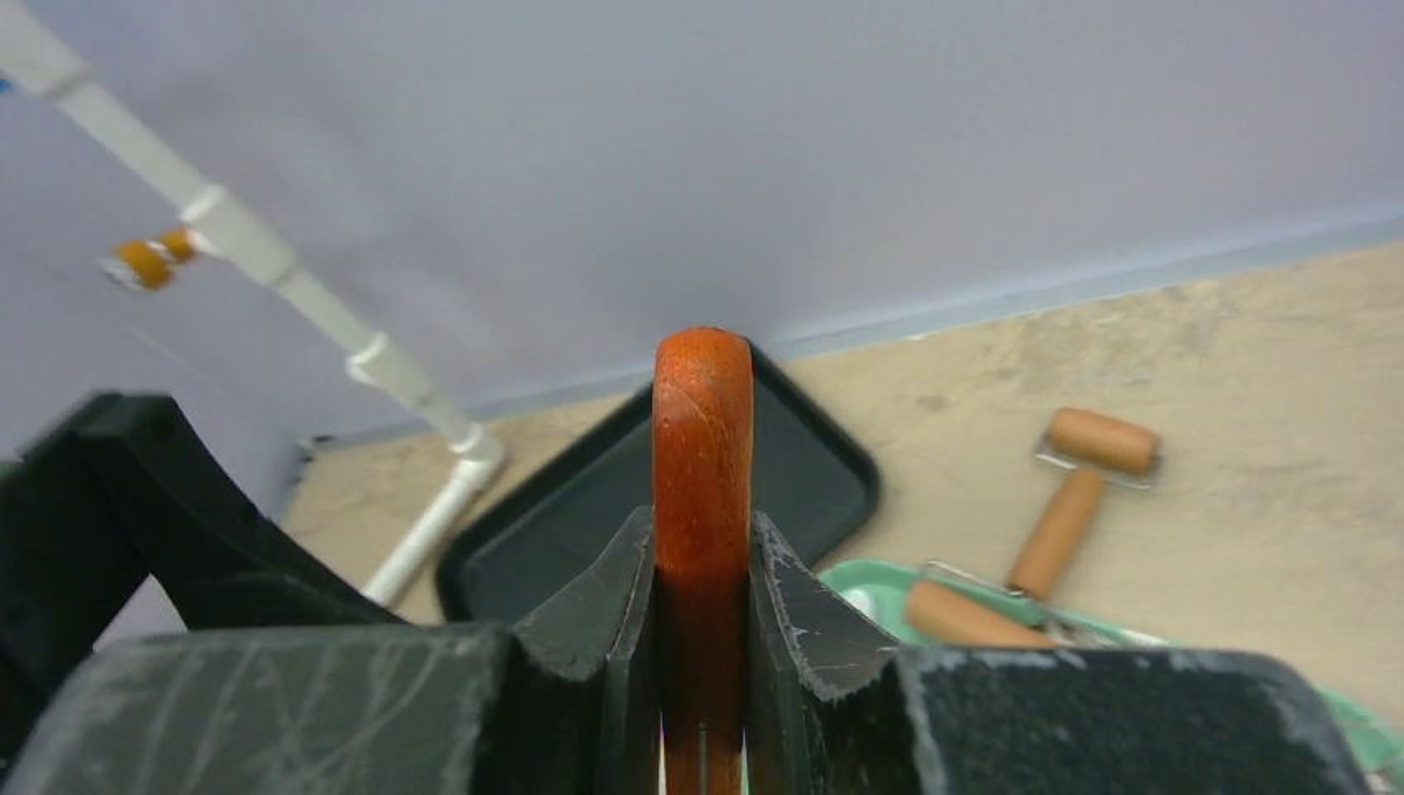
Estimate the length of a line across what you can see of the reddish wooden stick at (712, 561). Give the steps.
Real size ≈ 1.3 cm
Endpoints: (658, 561), (747, 561)
Size in the image = 747 - 658 = 89 px
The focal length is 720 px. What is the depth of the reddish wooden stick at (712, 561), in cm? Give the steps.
Depth = focal length * real size / size in the image = 720 * 1.3 / 89 = 10.5 cm
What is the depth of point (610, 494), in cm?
61.9
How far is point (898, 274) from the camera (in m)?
0.584
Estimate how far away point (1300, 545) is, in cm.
39.1
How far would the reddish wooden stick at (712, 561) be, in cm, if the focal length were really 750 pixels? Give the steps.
Depth = focal length * real size / size in the image = 750 * 1.3 / 89 = 11.0 cm
